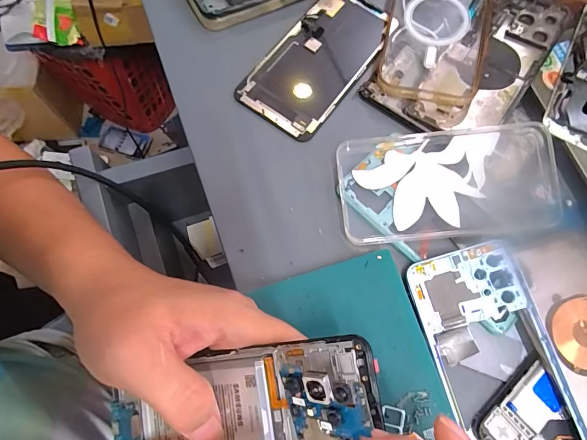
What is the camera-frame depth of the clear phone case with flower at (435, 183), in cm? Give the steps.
Edges: (339, 197), (558, 174)
Real span across the view ≈ 16.5 cm
Span in pixels = √((558 − 339)² + (197 − 174)²) = 220 px
Focal length ≈ 360 px
Distance = focal length × real span ÷ span in pixels = 360 × 16.5 ÷ 220 = 27.0 cm
